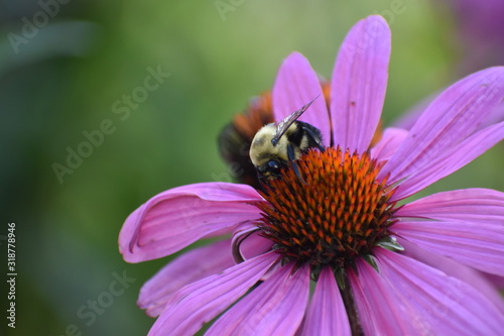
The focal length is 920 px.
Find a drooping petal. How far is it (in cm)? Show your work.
Position in the image: (184, 218)
Endpoints: (119, 242), (257, 193)
Span in pixels = sqrt((257 - 119)^2 + (242 - 193)^2) = 146 px
True span: about 3.0 cm
Depth = focal length * true span / span in pixels = 920 * 3.0 / 146 = 18.9 cm
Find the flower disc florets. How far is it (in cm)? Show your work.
Position in the image: (328, 208)
Endpoints: (261, 230), (393, 189)
Span in pixels = sqrt((393 - 261)^2 + (230 - 189)^2) = 138 px
True span: about 2.8 cm
Depth = focal length * true span / span in pixels = 920 * 2.8 / 138 = 18.7 cm
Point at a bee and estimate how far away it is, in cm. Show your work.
Position in the image: (283, 144)
Endpoints: (255, 166), (316, 98)
Span in pixels = sqrt((316 - 255)^2 + (166 - 98)^2) = 91 px
True span: about 1.9 cm
Depth = focal length * true span / span in pixels = 920 * 1.9 / 91 = 19.2 cm
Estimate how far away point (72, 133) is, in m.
0.285
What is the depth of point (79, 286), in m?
0.261
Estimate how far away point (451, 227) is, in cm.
17.3
